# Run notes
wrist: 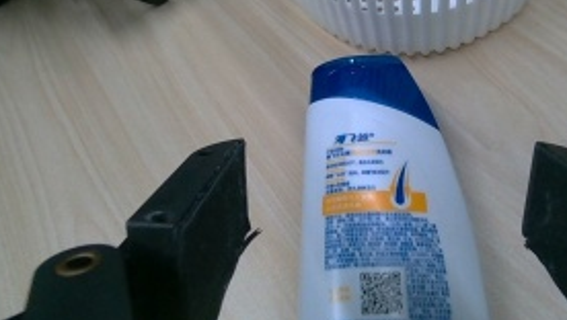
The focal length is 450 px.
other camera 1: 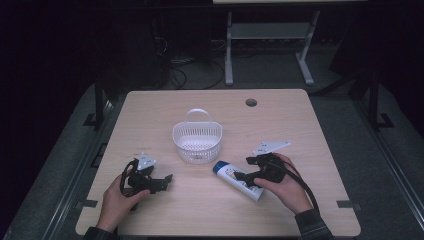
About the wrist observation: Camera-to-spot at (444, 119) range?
19.5 centimetres.
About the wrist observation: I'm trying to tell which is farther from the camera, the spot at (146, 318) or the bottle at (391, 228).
The bottle at (391, 228).
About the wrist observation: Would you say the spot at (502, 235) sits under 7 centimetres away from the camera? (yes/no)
No.
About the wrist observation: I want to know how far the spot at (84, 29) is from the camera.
29.3 centimetres.
